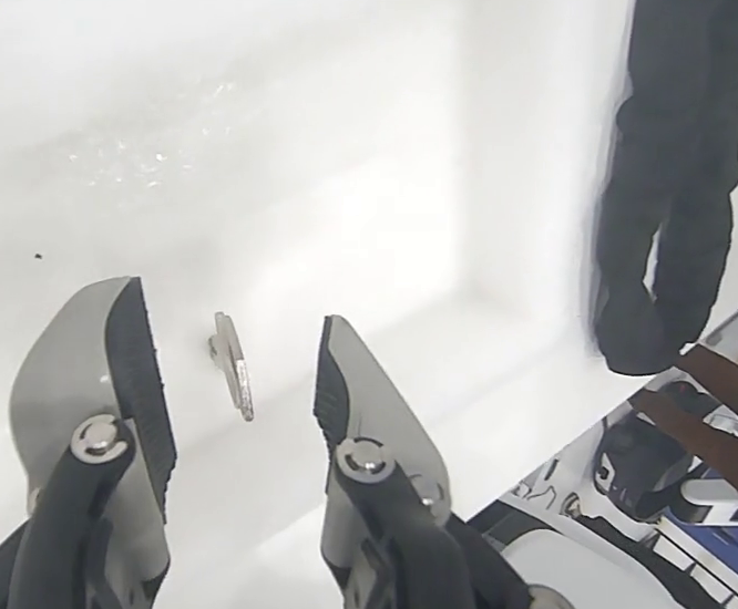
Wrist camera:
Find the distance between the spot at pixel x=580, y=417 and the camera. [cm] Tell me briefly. Maybe 42.5 centimeters.
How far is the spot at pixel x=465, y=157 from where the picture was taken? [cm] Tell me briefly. About 19.6 centimeters.
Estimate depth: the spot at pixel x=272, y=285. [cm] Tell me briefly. 16.6 centimeters.
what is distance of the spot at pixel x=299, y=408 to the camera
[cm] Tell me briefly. Roughly 19.1 centimeters from the viewpoint.
